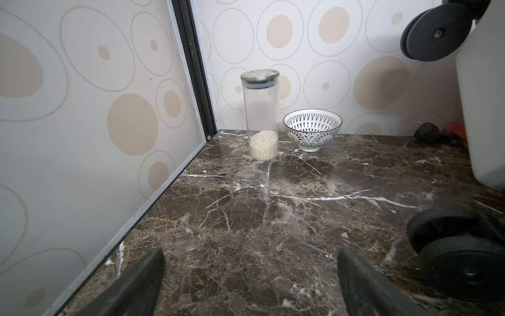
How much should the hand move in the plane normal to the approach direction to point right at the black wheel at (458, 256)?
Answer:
6.2 in to the right and 1.3 in down.
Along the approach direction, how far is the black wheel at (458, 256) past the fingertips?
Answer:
Roughly 1.0 in.
